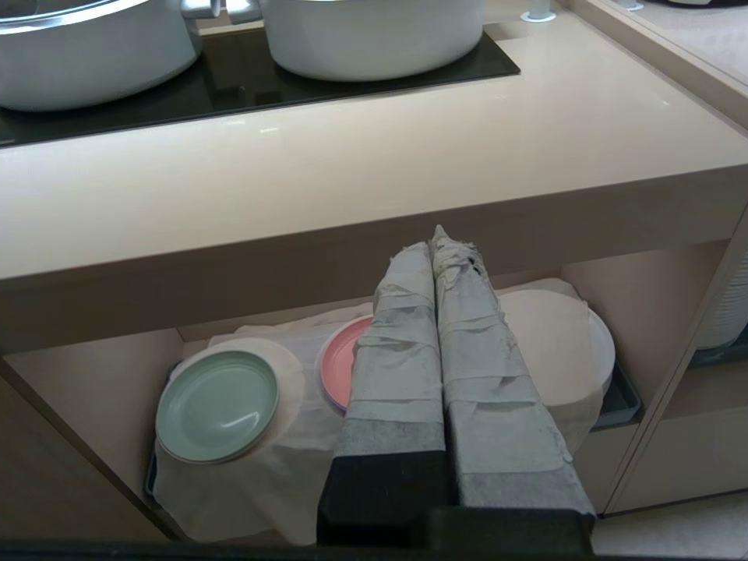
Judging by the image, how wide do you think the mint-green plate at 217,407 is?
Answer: 190 mm
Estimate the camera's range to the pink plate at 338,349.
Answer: 843 mm
